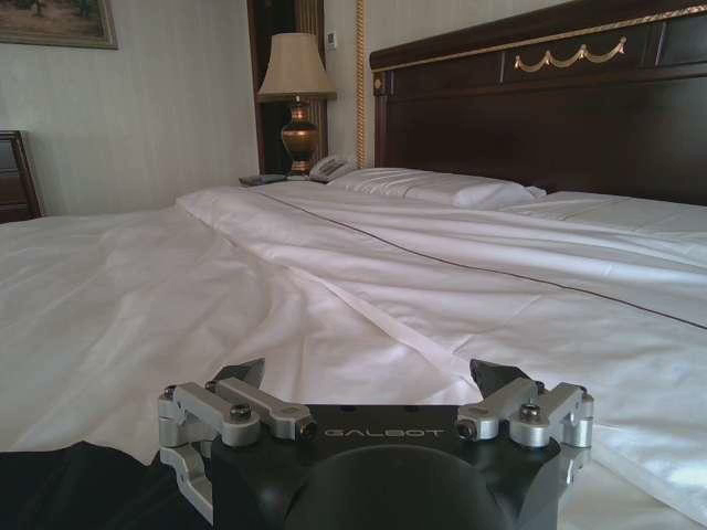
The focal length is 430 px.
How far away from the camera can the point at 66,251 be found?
928 mm

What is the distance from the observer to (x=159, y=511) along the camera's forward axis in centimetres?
29.0

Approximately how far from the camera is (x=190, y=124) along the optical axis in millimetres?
3200

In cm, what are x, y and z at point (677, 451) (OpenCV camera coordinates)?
(22.8, 12.7, 29.8)

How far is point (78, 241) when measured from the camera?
1014 mm

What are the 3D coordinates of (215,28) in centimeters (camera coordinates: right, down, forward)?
(-96.5, -175.0, 312.1)

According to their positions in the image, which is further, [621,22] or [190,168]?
[190,168]

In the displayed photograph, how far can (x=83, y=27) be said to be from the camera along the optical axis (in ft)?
8.925

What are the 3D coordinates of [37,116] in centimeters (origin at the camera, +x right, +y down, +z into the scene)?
(-197.5, -96.5, 271.6)

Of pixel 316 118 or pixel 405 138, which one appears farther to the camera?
pixel 316 118

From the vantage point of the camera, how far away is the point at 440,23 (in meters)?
1.664

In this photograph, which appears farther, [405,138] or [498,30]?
[405,138]

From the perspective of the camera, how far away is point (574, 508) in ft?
0.973

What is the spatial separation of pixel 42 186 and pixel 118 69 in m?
0.929

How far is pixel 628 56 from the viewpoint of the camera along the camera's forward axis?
1.110m

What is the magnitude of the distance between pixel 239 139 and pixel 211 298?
301.8cm

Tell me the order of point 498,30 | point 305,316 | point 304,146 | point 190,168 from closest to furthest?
point 305,316 → point 498,30 → point 304,146 → point 190,168

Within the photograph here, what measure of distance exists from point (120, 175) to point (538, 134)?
109.79 inches

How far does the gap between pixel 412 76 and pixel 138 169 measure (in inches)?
86.79

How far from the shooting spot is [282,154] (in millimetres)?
3450

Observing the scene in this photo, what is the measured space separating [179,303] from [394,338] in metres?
0.331

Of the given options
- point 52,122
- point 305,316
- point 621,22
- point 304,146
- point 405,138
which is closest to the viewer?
point 305,316

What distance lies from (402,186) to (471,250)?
812 mm
